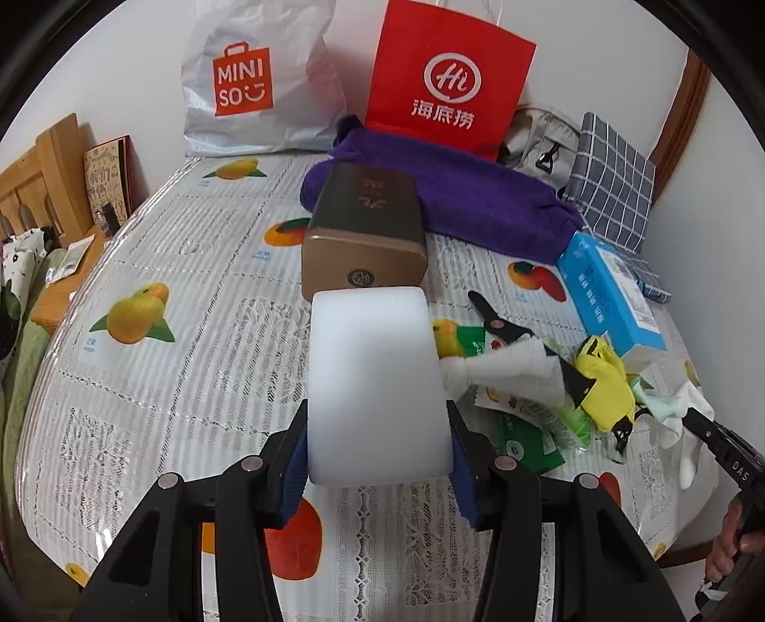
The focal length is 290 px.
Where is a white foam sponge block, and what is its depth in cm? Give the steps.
Position in the image: (378, 419)
Opposite edges: (308, 390), (441, 382)
Size in the image = √((441 − 308)² + (390 − 382)²) = 133 px
Actual size ≈ 4.8 cm
Distance = focal length × actual size ÷ size in the image = 290 × 4.8 ÷ 133 = 10.5 cm
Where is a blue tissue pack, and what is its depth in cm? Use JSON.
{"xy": [609, 301], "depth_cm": 22.2}
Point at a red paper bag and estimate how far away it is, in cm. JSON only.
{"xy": [444, 87], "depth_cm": 30.6}
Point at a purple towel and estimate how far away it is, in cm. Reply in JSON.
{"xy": [484, 204], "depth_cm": 35.5}
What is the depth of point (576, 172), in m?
0.341
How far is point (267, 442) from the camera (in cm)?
8.6
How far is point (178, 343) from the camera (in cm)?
17.1
